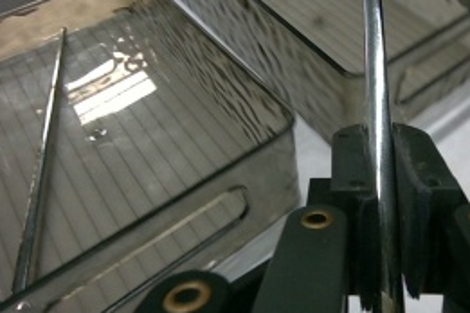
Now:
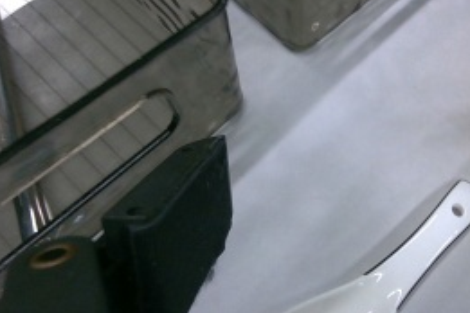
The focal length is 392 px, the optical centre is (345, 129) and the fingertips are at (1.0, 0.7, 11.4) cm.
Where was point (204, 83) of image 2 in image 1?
[271, 182]
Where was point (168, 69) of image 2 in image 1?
[246, 171]
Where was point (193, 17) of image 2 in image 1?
[270, 132]
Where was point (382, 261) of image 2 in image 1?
out of view
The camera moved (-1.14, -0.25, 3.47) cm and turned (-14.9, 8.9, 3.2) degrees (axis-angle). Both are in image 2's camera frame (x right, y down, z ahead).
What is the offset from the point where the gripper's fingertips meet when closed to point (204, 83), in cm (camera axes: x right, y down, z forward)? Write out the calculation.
Match in image 1: (271, 182)
Lens distortion: small
With the camera's turn undone = (271, 182) rotated by (14.9, -8.9, -3.2) degrees = (206, 85)
Parallax in x = 206 − 204 = 2 px, too small to triangulate
Estimated depth ≈ 14.7 cm
Right of the camera = (x − centre x) × depth / focal length = (204 − 345) × 14.7 / 392 = -5.3 cm
Down from the camera = (y − centre y) × depth / focal length = (83 − 129) × 14.7 / 392 = -1.7 cm
From the fingertips = (right, down, depth) − fingertips = (-5.3, -1.7, 14.7) − (1.0, 0.7, 11.4) = (-6.3, -2.4, 3.3) cm
Would the fingertips close on that exact spot? no
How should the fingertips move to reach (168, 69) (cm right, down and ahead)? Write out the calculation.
Match in image 1: (246, 171)
Lens distortion: small
With the camera's turn undone = (246, 171) rotated by (14.9, -8.9, -3.2) degrees = (177, 75)
Parallax in x = 177 − 168 = 9 px, too small to triangulate
Estimated depth ≈ 12.5 cm
Right of the camera = (x − centre x) × depth / focal length = (168 − 345) × 12.5 / 392 = -5.6 cm
Down from the camera = (y − centre y) × depth / focal length = (69 − 129) × 12.5 / 392 = -1.9 cm
From the fingertips = (right, down, depth) − fingertips = (-5.6, -1.9, 12.5) − (1.0, 0.7, 11.4) = (-6.6, -2.6, 1.1) cm
Would the fingertips close on that exact spot? no
